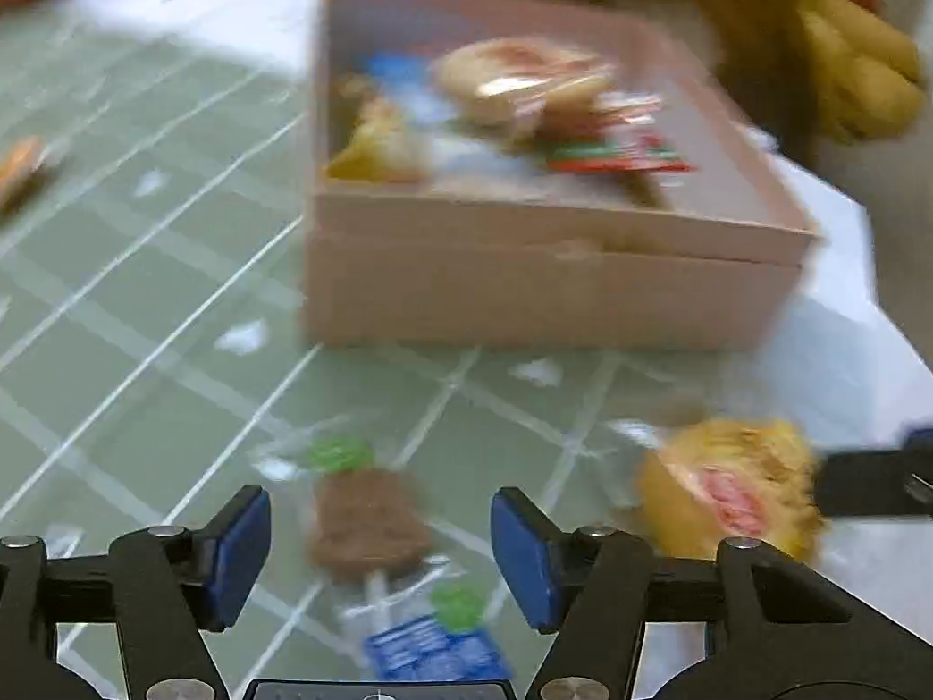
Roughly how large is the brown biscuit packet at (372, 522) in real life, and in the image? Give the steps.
Actual size ≈ 3.3 cm
Endpoints: (312, 531), (420, 515)
Size in pixels = √((420 − 312)² + (531 − 515)²) = 109 px
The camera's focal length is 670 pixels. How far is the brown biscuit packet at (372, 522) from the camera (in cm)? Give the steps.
Distance from the camera = focal length × actual size ÷ size in pixels = 670 × 3.3 ÷ 109 = 20.3 cm
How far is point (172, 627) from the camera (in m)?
0.072
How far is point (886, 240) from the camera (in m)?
1.753
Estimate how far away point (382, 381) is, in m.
0.234
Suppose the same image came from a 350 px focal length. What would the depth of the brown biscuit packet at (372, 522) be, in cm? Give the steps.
Distance from the camera = focal length × actual size ÷ size in pixels = 350 × 3.3 ÷ 109 = 10.6 cm
